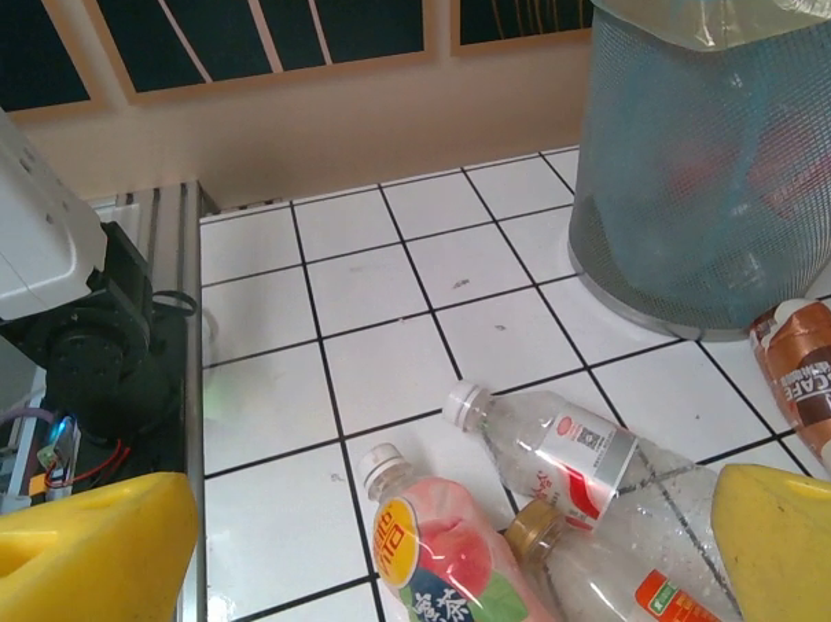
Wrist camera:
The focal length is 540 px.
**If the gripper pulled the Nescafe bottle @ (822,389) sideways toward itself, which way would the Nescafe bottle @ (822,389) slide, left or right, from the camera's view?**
left

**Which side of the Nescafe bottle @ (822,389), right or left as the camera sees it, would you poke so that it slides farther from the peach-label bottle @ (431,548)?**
left

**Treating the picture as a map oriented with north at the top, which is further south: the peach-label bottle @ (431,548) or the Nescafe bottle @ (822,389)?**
the peach-label bottle

